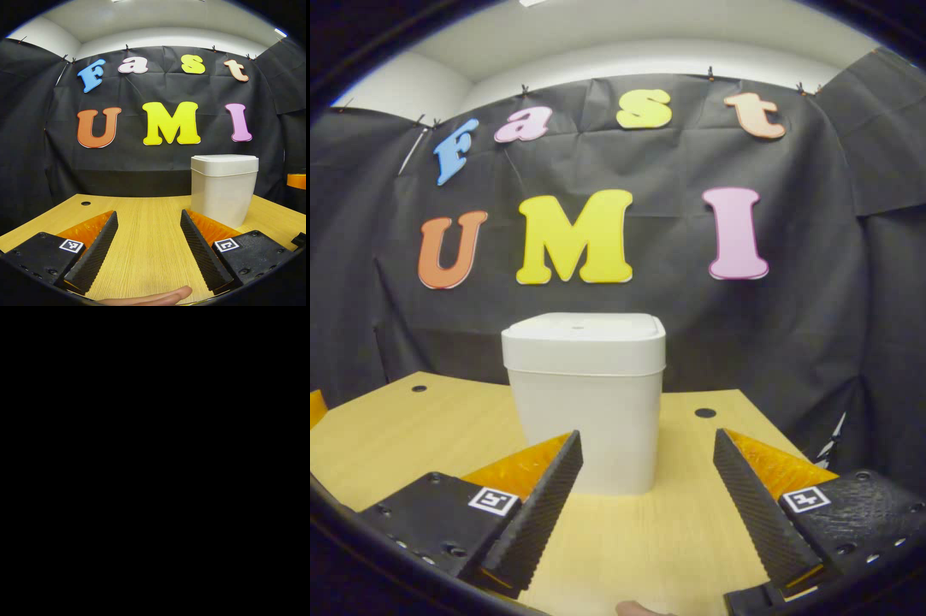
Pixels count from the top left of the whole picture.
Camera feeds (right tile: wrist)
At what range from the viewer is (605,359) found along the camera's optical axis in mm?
281

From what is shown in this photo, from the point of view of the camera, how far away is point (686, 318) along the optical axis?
68.7 centimetres

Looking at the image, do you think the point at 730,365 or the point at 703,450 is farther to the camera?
the point at 730,365

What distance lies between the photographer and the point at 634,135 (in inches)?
27.93

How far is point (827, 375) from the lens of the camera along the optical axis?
1.971 feet

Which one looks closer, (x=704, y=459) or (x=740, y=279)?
(x=704, y=459)

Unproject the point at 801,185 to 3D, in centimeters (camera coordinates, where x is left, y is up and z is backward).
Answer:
(-52.3, 42.1, -59.5)

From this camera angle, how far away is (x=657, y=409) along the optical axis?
307 millimetres

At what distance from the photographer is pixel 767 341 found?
66.5cm

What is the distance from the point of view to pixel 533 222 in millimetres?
748

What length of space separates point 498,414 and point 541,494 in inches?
23.79

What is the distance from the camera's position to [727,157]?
651mm

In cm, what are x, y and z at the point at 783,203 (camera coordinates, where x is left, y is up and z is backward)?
(-44.9, 34.0, -61.0)

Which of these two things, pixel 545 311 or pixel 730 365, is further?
pixel 545 311

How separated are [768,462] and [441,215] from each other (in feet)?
3.599

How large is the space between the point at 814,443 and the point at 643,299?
30.88 inches

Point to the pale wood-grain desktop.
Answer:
(389, 445)

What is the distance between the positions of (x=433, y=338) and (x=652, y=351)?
86.9 centimetres
